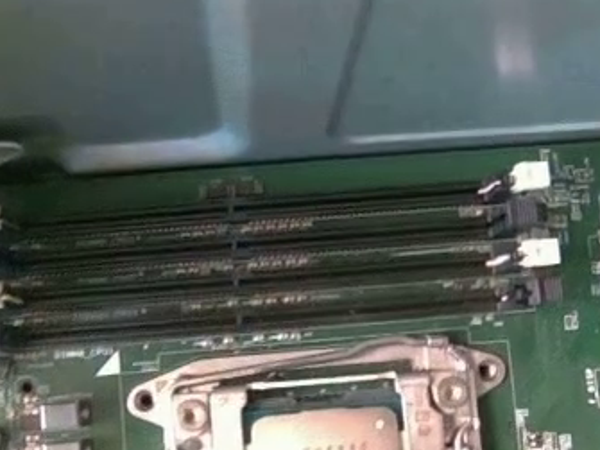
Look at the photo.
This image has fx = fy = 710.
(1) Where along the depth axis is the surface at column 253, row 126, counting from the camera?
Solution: 182mm
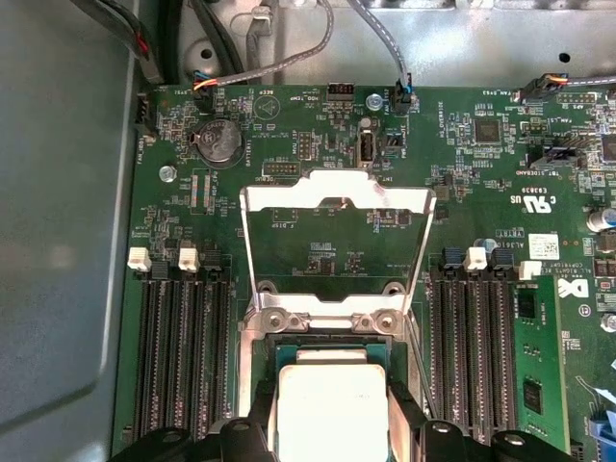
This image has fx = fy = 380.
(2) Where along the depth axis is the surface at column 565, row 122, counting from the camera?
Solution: 175mm
